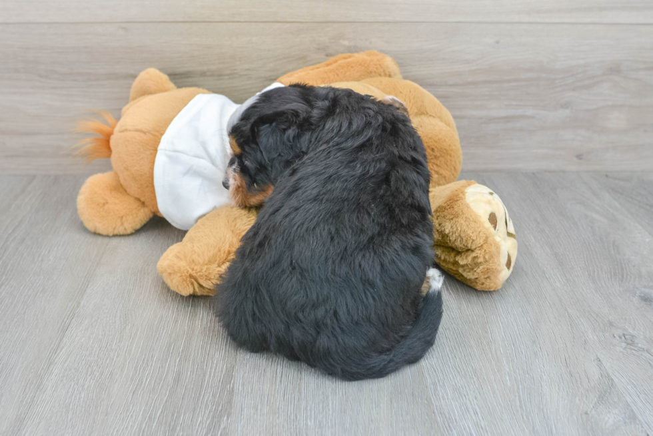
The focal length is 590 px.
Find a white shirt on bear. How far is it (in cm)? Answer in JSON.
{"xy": [196, 159], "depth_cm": 66.4}
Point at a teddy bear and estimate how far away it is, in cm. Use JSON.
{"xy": [197, 160], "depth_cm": 66.3}
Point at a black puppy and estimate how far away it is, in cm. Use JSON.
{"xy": [332, 233], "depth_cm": 50.2}
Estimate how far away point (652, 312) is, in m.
0.612
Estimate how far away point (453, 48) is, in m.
0.786
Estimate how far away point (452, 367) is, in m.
0.548
